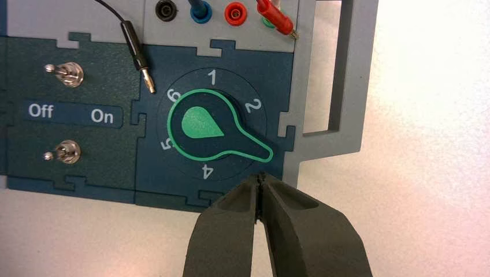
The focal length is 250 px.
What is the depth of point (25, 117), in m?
0.17
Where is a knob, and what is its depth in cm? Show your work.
Pixel: (214, 130)
Opposite edges: (219, 157), (221, 93)
Apparent size = sqrt((221 - 219)^2 + (157 - 93)^2) = 64 px
Physical size: about 3.6 cm
Depth = focal length * physical size / apparent size = 250 * 3.6 / 64 = 14.1 cm
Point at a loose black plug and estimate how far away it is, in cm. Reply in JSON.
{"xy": [141, 69], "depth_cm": 15.7}
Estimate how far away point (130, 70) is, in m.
0.17
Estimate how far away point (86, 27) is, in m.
0.17
